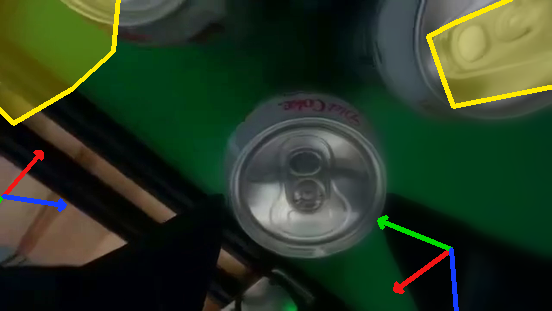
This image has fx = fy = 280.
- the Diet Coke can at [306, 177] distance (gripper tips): 17 mm
